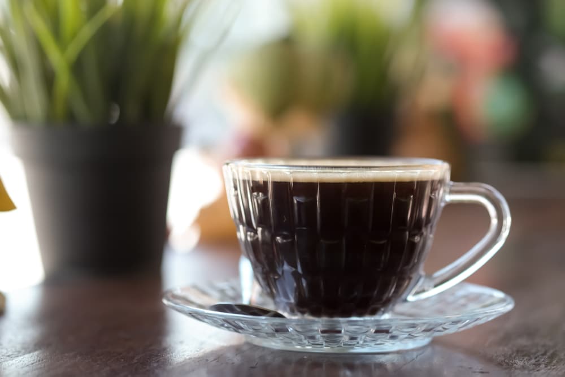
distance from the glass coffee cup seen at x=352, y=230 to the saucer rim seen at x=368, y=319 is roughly 42 mm
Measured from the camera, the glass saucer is 398 mm away.
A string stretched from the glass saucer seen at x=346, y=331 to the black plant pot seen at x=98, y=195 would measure 234 mm.
